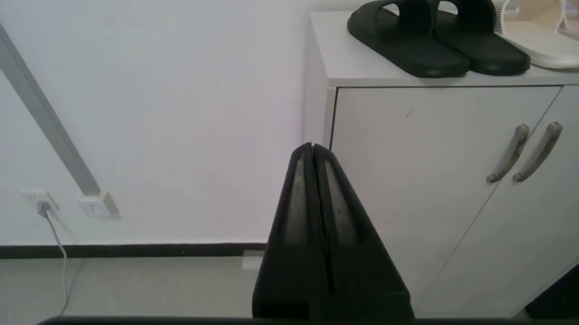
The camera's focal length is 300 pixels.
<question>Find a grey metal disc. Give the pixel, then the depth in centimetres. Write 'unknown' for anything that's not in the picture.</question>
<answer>unknown</answer>
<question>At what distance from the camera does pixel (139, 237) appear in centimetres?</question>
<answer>102.2 centimeters</answer>
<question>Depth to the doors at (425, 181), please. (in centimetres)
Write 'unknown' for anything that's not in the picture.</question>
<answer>45.1 centimeters</answer>
